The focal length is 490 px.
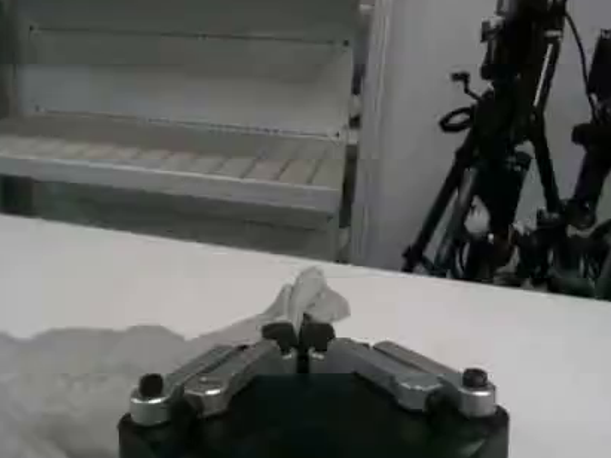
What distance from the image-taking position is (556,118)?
3.755 ft

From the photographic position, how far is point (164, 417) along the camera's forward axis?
12.8 centimetres

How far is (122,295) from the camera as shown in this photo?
1.167 ft

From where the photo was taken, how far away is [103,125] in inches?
46.24

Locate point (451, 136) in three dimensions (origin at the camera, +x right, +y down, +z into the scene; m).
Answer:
(0.335, -0.214, 1.150)

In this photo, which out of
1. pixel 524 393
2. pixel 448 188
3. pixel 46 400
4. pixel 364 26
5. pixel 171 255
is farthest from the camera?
pixel 448 188

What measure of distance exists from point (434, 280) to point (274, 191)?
0.459 m

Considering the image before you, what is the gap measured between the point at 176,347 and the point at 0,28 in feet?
4.106

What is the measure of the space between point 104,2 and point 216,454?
1.253m

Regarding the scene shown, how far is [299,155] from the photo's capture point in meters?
1.005

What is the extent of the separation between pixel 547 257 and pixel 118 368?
0.843 m

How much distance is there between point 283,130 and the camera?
114.9cm

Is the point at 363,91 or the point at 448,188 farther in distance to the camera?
the point at 448,188

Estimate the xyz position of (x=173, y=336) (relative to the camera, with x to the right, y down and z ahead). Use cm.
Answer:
(-8.4, 6.8, 30.9)

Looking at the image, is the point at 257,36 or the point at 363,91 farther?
the point at 257,36

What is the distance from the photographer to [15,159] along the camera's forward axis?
911 mm

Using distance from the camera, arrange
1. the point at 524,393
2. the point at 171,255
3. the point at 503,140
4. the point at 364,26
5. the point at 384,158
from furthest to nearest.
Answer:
the point at 384,158 > the point at 503,140 > the point at 364,26 > the point at 171,255 > the point at 524,393

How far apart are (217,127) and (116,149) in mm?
267

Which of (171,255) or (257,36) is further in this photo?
(257,36)

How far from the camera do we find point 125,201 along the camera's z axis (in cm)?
126.3

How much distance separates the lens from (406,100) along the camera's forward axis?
1.166 m

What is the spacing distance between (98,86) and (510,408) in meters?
1.209

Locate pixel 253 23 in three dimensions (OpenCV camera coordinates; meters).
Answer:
(-0.116, -0.455, 1.082)
